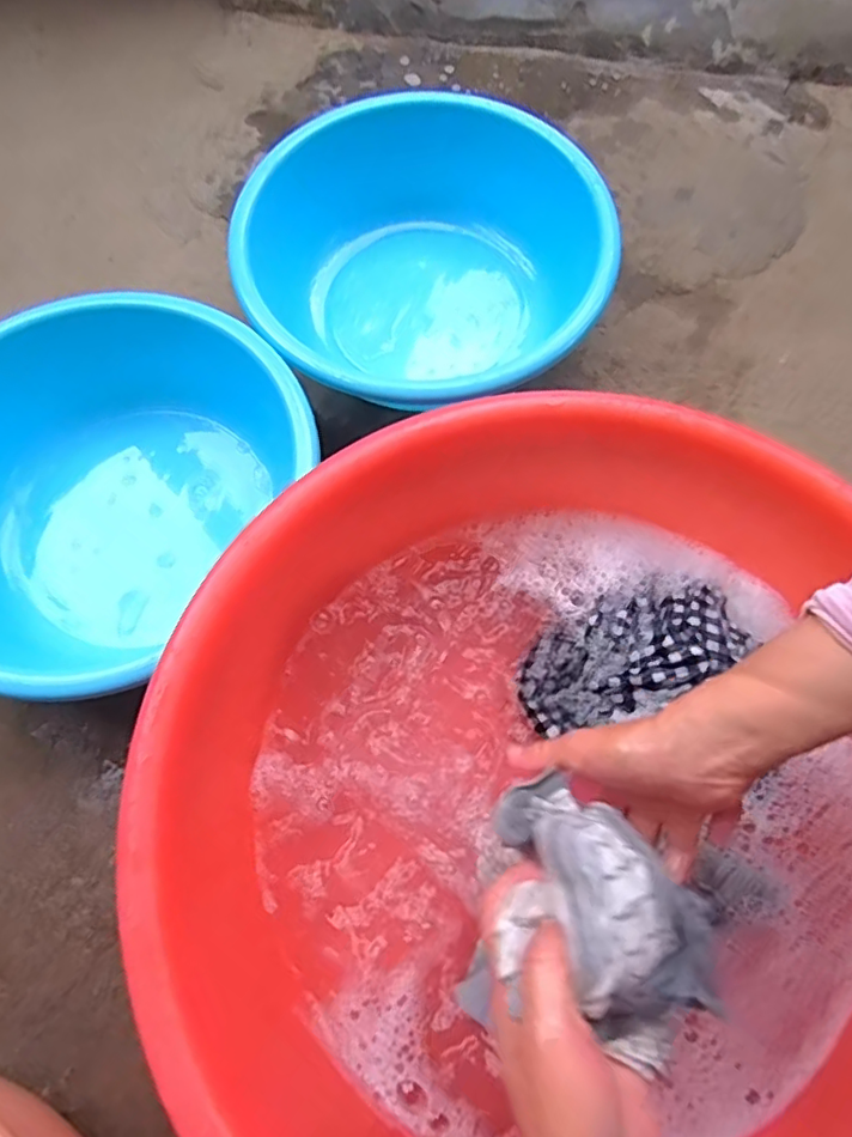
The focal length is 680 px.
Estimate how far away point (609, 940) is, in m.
0.281
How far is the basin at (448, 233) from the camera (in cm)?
66.4
